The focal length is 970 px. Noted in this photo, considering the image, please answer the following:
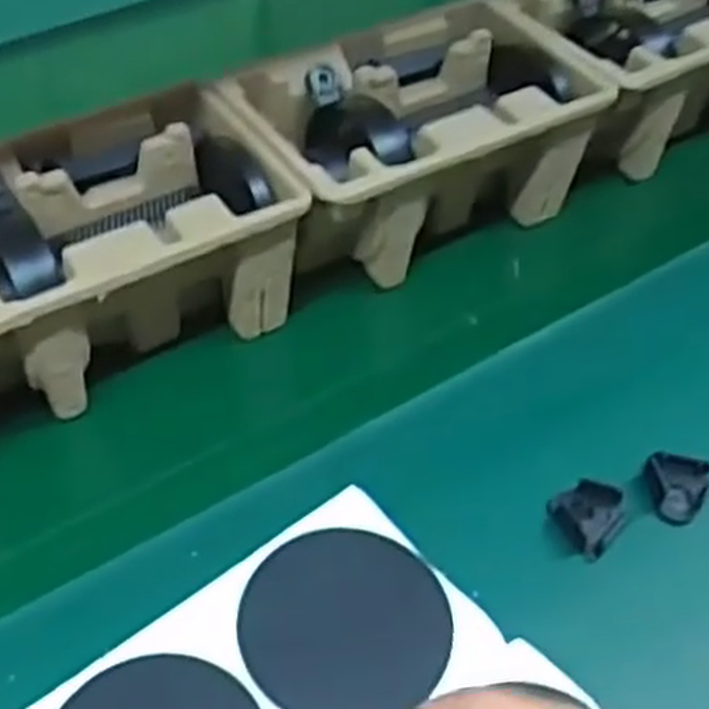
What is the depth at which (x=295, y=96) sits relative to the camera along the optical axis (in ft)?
2.079

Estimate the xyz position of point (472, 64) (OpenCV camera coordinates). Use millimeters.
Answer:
(83, -204, 684)

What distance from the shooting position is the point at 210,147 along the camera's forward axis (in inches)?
23.40

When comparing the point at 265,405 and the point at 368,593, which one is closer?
the point at 368,593

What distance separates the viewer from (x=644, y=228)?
0.796 m

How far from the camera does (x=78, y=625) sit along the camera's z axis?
478 mm

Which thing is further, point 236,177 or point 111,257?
point 236,177

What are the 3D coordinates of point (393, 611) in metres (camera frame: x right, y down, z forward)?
(0.017, 0.116, 0.442)

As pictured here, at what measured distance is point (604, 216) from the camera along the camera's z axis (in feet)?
2.540

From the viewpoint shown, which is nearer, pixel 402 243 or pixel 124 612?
pixel 124 612

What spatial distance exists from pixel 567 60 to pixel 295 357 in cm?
26.9

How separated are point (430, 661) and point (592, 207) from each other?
446 millimetres

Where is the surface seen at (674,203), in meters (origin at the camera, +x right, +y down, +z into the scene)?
(0.260, -0.123, 0.801)

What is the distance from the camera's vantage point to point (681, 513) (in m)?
0.548

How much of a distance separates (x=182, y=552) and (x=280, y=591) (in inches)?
3.33

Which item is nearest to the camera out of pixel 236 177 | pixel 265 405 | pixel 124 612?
pixel 124 612

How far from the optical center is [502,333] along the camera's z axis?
2.407 feet

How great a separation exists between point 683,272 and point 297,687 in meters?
0.398

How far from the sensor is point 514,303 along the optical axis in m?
0.733

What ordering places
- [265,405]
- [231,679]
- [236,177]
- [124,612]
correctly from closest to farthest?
[231,679] < [124,612] < [236,177] < [265,405]

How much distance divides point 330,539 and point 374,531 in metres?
0.021

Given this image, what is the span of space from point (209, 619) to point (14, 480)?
0.608ft

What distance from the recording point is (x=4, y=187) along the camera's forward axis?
1.792 ft
